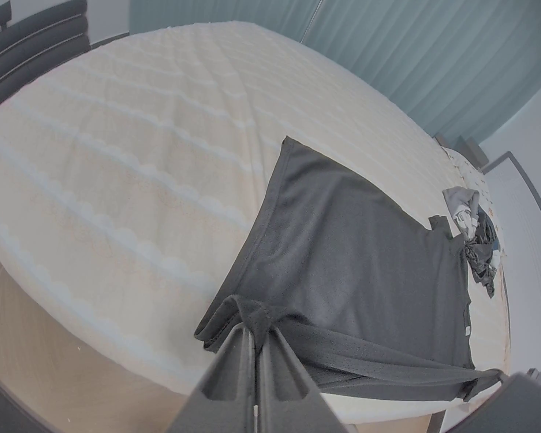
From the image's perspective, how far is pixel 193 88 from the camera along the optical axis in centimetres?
28.4

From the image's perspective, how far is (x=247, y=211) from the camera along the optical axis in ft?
0.688

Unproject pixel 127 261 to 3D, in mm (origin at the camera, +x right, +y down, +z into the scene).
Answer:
(-125, 38, 137)

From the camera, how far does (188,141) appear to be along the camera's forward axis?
0.739ft

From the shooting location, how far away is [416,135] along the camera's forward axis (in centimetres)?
80.9

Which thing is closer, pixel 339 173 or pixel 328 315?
pixel 328 315

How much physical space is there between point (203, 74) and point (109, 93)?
18.4cm

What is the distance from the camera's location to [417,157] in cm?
60.9

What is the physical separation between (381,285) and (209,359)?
0.755 ft

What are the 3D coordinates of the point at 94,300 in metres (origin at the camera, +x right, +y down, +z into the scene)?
(-0.147, 0.069, 0.110)

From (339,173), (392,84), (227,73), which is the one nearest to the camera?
(339,173)

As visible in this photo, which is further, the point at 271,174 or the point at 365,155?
the point at 365,155

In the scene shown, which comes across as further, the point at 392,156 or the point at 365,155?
the point at 392,156

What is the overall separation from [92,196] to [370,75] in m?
1.705

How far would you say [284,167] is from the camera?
0.858ft

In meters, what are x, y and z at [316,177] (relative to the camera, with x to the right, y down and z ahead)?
(0.068, -0.058, 0.276)

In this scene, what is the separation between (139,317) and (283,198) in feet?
0.647

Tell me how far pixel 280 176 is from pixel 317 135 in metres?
0.163

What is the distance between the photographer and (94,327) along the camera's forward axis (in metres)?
0.103

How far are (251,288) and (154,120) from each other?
25.2cm

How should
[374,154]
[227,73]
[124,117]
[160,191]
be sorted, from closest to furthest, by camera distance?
[160,191]
[124,117]
[227,73]
[374,154]

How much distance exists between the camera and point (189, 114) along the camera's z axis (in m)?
0.249

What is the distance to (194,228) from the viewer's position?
0.178 m
